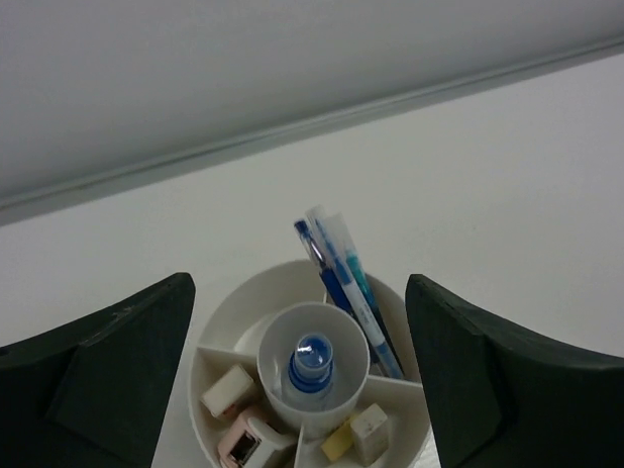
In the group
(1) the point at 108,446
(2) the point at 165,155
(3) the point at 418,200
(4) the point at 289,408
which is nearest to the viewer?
(1) the point at 108,446

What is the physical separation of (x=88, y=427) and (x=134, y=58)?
15.95 inches

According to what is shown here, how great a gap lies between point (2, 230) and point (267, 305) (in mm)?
317

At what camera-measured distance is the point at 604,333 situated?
0.34 m

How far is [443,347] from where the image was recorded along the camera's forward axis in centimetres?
10.6

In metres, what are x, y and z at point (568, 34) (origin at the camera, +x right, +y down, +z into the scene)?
(0.392, -0.303, 0.598)

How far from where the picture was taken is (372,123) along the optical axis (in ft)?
1.62

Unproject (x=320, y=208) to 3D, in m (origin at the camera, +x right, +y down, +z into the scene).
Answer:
(0.009, -0.026, 0.417)

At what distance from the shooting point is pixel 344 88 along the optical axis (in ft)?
1.71

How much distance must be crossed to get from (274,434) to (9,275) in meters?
0.32

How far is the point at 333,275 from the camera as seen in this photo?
0.25 metres

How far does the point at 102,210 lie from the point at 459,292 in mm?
371

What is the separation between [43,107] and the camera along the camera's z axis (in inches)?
15.72

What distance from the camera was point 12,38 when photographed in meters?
0.35

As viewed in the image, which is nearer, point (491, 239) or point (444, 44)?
point (491, 239)

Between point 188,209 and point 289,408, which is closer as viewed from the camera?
point 289,408

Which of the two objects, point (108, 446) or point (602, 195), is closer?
point (108, 446)

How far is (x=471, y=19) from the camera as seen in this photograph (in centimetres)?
51.2

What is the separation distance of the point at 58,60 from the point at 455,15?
456 millimetres

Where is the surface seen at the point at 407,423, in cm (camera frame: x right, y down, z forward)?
(5.6, 11.1, 22.9)

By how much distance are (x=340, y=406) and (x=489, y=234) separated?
0.27m

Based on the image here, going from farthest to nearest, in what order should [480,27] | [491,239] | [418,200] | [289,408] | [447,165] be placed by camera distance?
[480,27] > [447,165] > [418,200] > [491,239] > [289,408]

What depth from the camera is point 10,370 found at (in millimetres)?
62
